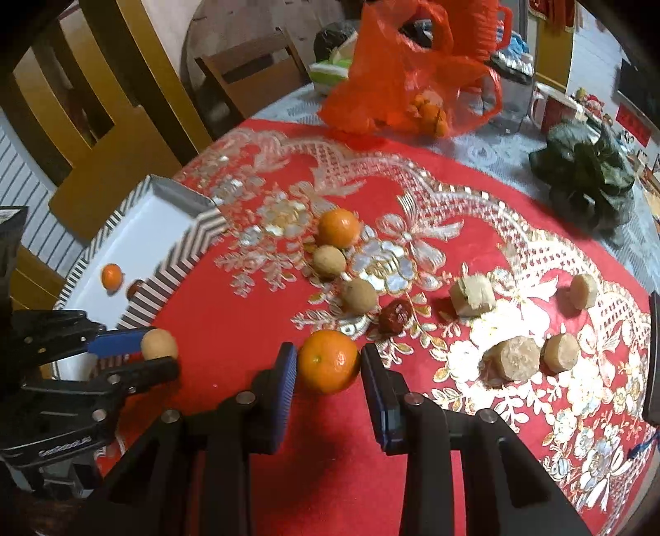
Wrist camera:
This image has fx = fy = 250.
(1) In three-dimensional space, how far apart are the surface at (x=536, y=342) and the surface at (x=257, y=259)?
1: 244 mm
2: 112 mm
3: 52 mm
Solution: 1
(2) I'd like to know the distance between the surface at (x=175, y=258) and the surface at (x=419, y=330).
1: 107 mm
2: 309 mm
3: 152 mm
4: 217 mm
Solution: 4
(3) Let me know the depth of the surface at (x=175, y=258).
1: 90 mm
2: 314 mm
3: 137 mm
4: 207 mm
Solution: 4
